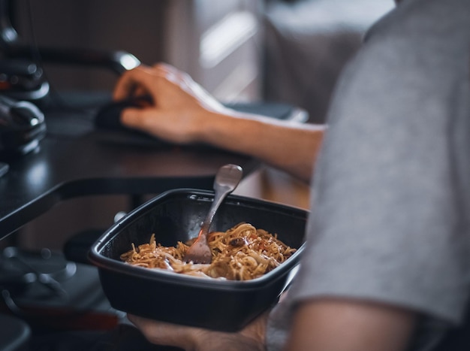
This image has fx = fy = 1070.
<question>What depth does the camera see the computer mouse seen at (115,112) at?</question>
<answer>Looking through the camera, the computer mouse seen at (115,112) is about 140.2 cm away.</answer>
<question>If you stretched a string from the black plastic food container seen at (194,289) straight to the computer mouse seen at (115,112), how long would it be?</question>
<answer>The straight-line distance between the black plastic food container seen at (194,289) and the computer mouse seen at (115,112) is 54.2 cm.</answer>
